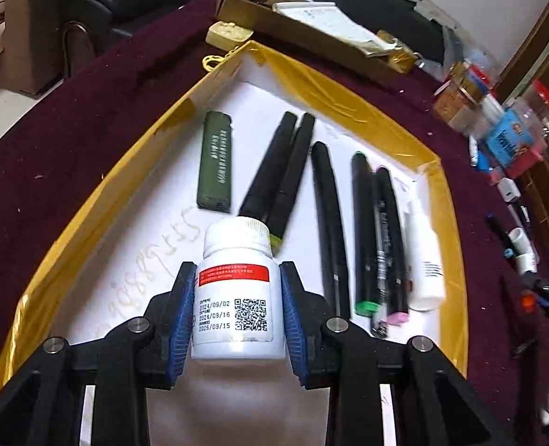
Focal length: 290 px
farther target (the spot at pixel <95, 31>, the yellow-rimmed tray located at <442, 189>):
the spot at pixel <95, 31>
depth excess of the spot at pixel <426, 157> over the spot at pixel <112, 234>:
13.7 cm
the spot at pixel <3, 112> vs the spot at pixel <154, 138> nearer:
the spot at pixel <154, 138>
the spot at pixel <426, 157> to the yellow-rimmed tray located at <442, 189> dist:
4.4 cm
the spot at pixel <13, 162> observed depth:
12.0 cm
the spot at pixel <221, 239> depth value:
11.5 cm
